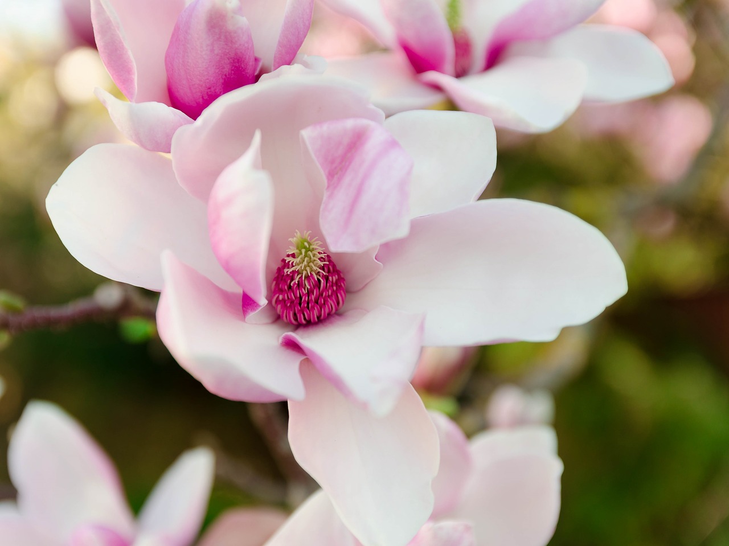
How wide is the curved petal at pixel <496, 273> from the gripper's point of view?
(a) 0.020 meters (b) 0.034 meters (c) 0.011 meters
b
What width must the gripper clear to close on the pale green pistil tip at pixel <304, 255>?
0.010 meters
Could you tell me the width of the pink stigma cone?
0.018 meters
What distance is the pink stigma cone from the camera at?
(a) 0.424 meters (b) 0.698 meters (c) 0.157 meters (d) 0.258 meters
d
